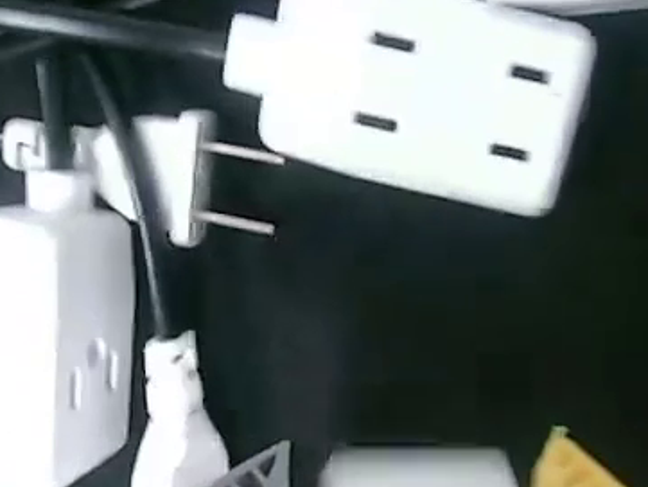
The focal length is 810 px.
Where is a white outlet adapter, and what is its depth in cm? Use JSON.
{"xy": [399, 83], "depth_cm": 12.5}
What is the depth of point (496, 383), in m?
0.156
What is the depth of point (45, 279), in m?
0.136
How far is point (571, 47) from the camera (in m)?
0.124
